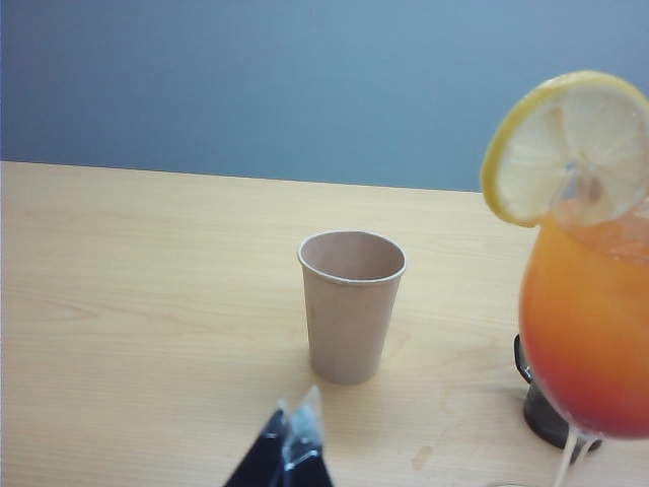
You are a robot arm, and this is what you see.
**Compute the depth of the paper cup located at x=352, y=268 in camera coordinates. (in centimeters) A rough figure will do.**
Around 35 centimeters.

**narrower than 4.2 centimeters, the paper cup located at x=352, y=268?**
No.

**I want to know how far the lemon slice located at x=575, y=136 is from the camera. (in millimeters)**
Around 151 millimeters.

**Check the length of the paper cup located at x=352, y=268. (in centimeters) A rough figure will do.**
Around 11 centimeters.

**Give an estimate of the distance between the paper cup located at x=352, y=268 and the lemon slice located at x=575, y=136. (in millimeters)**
Around 215 millimeters.

